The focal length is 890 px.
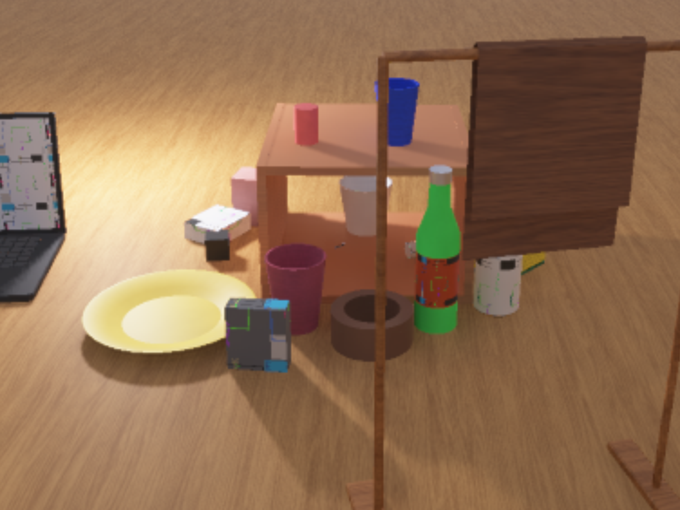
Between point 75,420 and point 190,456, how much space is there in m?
0.160

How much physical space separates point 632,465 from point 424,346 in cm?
33.6

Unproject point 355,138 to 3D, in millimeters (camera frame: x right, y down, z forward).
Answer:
(24, -176, 1337)

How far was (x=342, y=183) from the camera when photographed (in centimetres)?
150.5

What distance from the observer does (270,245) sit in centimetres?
130.1

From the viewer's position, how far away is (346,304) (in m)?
1.219

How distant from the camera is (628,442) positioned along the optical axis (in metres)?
0.993

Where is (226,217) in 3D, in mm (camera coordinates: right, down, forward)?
(-190, -64, 1529)

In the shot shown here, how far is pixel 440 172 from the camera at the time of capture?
45.26 inches

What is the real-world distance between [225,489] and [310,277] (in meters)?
0.326

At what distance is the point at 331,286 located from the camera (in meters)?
1.337

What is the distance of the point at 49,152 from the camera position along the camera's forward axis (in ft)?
4.857

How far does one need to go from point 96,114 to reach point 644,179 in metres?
1.292

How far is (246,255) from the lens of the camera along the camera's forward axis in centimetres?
146.6

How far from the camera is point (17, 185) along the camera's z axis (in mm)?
1495

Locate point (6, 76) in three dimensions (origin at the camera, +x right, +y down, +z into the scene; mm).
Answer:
(-925, -499, 2521)
